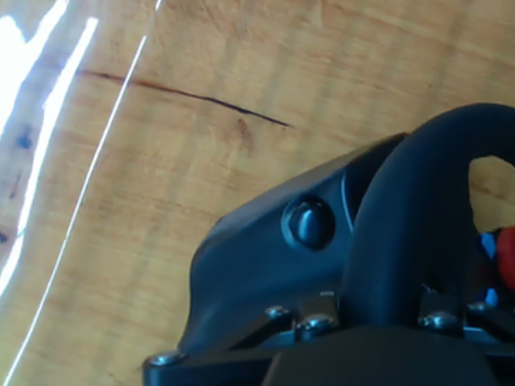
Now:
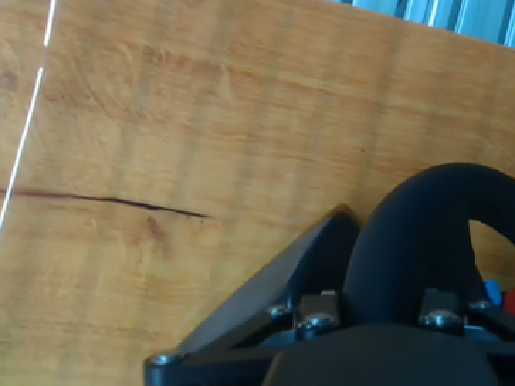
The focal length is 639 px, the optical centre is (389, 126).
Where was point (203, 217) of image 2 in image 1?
[285, 126]
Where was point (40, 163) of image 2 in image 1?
[156, 60]
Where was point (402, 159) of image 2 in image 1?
[465, 99]
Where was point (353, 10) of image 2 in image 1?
out of view
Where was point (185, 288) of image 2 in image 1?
[261, 185]
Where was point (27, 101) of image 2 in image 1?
[152, 6]
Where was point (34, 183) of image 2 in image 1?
[149, 76]
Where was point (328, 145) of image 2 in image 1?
[400, 77]
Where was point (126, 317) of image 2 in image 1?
[209, 202]
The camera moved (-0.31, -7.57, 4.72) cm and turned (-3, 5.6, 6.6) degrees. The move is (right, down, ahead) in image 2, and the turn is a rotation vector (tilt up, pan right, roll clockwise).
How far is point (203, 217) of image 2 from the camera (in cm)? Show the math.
Match in image 1: (285, 126)
Lens distortion: small
Without the rotation = (285, 126) rotated by (3, -5.6, -6.6) degrees = (218, 108)
Parallax in y = 108 - 217 = -109 px
Pixels from centre = 108 - 126 = -18 px
Depth = (focal length · move down - pixels from centre · move ahead) / parallax = (639 · (-7.57) - (-18) · 4.72) / (-109) = (-4837.23 - (-84.96)) / (-109) = -4752.27 / (-109) = 43.6 cm
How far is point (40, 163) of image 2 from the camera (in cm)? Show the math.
Match in image 1: (156, 60)
Lens distortion: small
Without the rotation = (156, 60) rotated by (3, -5.6, -6.6) degrees = (72, 55)
Parallax in y = 55 - 163 = -108 px
Pixels from centre = 55 - 126 = -71 px
Depth = (focal length · move down - pixels from centre · move ahead) / parallax = (639 · (-7.57) - (-71) · 4.72) / (-108) = (-4837.23 - (-335.12)) / (-108) = -4502.11 / (-108) = 41.7 cm
